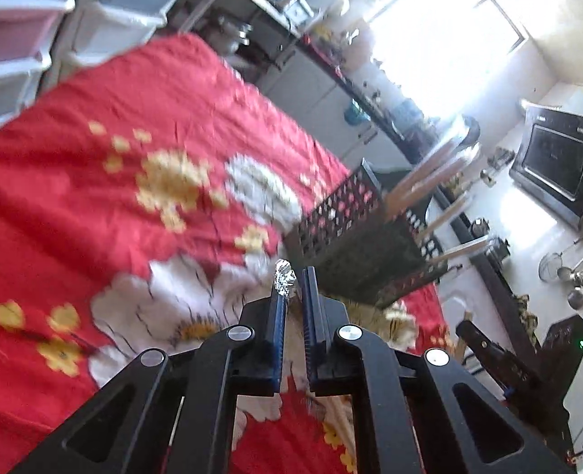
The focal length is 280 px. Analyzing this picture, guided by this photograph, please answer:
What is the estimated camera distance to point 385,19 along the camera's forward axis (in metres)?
1.87

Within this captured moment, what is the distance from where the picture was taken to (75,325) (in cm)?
11.1

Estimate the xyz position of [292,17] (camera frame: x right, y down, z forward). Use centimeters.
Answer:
(1.2, -135.1, 135.0)

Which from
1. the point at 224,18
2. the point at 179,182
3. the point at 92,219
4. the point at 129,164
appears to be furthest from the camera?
the point at 224,18

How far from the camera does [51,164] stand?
144 millimetres

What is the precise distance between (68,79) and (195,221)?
21.2 centimetres

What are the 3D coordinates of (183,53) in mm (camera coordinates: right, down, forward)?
(-195, -325, 398)

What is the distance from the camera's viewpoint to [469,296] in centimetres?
79.0

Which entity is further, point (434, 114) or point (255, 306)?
point (434, 114)

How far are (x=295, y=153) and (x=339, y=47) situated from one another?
2.01 m

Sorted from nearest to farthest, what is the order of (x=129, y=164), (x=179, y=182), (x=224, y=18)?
(x=129, y=164) < (x=179, y=182) < (x=224, y=18)

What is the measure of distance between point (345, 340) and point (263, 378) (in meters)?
0.03

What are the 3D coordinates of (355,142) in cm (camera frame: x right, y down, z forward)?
(46.0, -67.3, 190.3)

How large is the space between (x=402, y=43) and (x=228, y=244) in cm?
266.5

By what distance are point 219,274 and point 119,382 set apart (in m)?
0.15

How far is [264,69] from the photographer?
1.65 metres

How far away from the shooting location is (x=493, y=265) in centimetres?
110.8

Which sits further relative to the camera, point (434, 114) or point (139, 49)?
point (434, 114)

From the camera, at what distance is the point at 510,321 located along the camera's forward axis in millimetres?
574

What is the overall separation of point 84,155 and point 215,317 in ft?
0.52

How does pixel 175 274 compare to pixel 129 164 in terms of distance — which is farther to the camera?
pixel 129 164

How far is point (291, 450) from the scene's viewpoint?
0.15 metres

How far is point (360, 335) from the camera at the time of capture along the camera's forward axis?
0.257 feet
